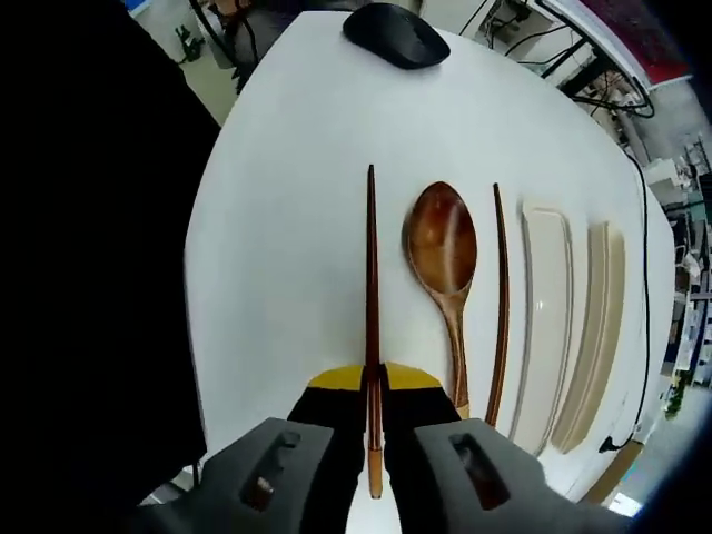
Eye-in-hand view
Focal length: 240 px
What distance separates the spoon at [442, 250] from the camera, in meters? 0.118 m.
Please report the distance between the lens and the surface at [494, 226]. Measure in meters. 0.135 m.
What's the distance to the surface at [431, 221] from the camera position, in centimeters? 11.6 cm.
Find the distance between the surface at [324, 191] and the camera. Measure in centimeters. 12.6 cm.
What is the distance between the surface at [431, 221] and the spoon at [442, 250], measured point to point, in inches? 0.6 in.
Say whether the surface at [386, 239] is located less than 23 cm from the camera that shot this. Yep.
